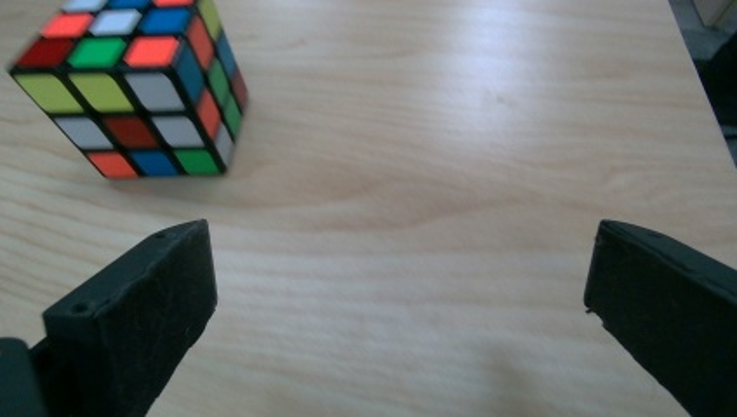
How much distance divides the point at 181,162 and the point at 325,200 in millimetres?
65

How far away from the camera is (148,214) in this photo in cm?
16.1

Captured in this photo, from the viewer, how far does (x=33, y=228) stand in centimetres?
15.9

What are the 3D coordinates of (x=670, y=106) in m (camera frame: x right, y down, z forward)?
(0.148, -0.050, 0.184)

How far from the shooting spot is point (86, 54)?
0.127 m

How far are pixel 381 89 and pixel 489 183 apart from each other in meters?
0.079

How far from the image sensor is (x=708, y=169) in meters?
0.161

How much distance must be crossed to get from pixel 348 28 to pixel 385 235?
152 mm

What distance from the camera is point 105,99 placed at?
13.3 centimetres

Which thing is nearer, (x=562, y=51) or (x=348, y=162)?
(x=348, y=162)

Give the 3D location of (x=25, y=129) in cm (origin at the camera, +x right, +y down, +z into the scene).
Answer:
(-17.8, -4.1, 19.6)

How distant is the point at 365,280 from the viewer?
139 millimetres

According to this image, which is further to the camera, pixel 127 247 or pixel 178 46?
pixel 127 247

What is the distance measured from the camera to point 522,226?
0.149 m

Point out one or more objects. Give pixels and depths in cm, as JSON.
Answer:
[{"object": "scrambled colour cube", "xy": [139, 82], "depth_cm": 12.7}]

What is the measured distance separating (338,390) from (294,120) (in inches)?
5.00

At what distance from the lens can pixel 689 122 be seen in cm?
17.7

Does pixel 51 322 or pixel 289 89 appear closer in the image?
pixel 51 322
